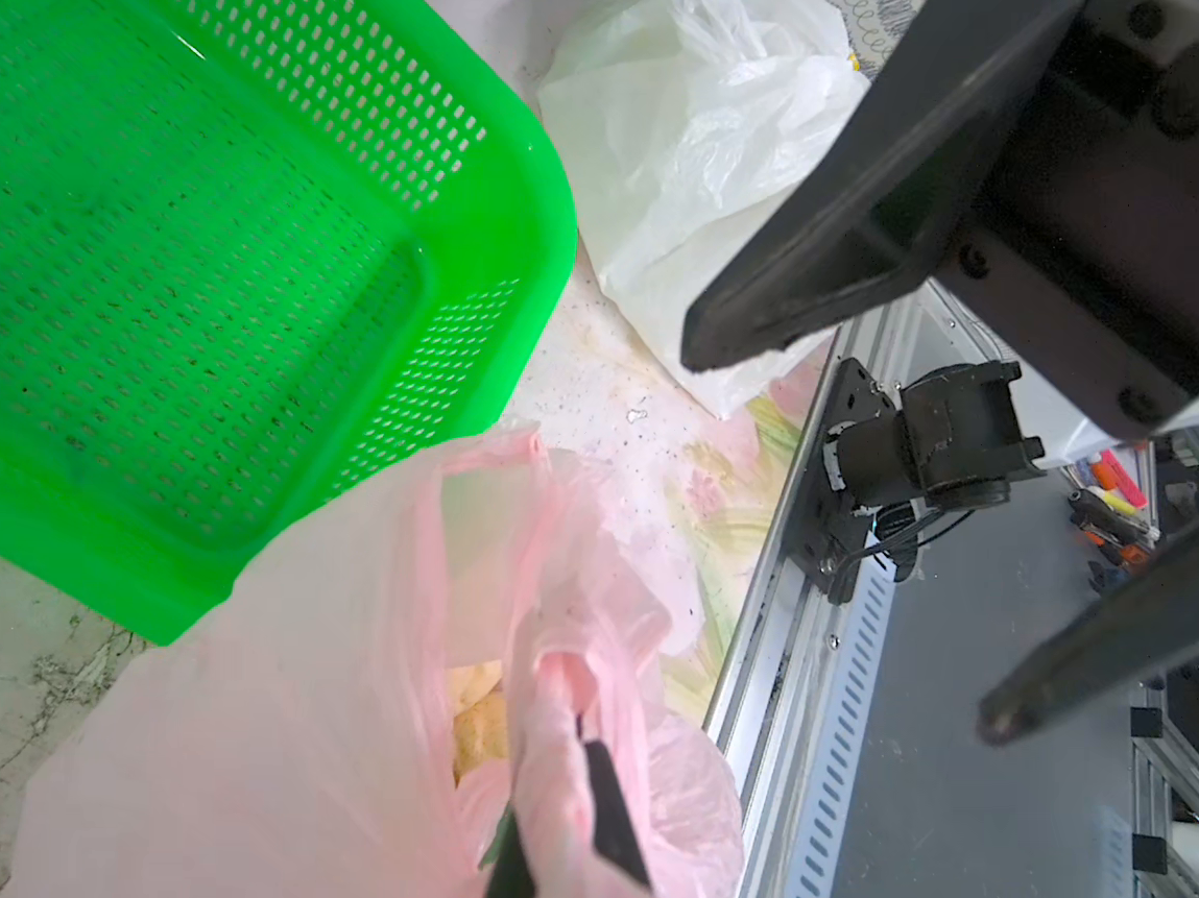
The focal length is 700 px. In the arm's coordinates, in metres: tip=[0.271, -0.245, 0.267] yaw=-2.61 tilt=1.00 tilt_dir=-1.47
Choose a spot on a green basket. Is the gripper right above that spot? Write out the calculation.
Green basket: pixel (65, 189)
Spot straight below the gripper: (239, 735)
Gap right in the image ~ -0.107 m
Gap up in the image ~ 0.205 m
Image right, in the arm's axes = (cos(yaw), sin(yaw)) = (cos(-2.61), sin(-2.61)) = (-0.862, -0.507)
Image up, in the arm's axes = (-sin(yaw), cos(yaw)) = (0.507, -0.862)
Move = gap right * image right + gap up * image up = -0.107 * (-0.862, -0.507) + 0.205 * (0.507, -0.862) = (0.196, -0.122) m
Goal = tip + move = (0.271, -0.245) + (0.196, -0.122) = (0.467, -0.367) m
Distance to move = sqrt(0.196**2 + (-0.122)**2) = 0.231 m
Lined up (within 0.02 m)? 0.231 >= 0.02, so no
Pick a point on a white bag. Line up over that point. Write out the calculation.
White bag: pixel (704, 85)
Spot straight below the gripper: (239, 735)
Gap right in the image ~ 0.166 m
Gap up in the image ~ 0.306 m
Image right, in the arm's axes = (cos(yaw), sin(yaw)) = (cos(-2.61), sin(-2.61)) = (-0.862, -0.507)
Image up, in the arm's axes = (-sin(yaw), cos(yaw)) = (0.507, -0.862)
Move = gap right * image right + gap up * image up = 0.166 * (-0.862, -0.507) + 0.306 * (0.507, -0.862) = (0.012, -0.348) m
Goal = tip + move = (0.271, -0.245) + (0.012, -0.348) = (0.283, -0.593) m
Distance to move = sqrt(0.012**2 + (-0.348)**2) = 0.348 m
Lined up to begin with (within 0.02 m)? 0.348 >= 0.02, so no
